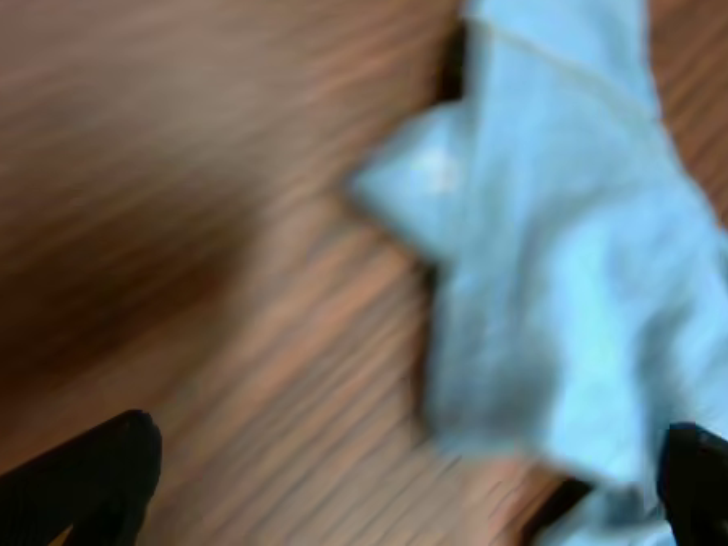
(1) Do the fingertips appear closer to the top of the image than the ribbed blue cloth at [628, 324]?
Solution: no
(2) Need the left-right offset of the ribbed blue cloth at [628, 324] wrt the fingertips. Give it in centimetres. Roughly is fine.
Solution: 6 centimetres to the right
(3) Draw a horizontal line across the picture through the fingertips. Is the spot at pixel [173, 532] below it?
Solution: yes
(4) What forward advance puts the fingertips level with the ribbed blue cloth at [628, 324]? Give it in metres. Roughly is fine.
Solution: around 0.05 metres
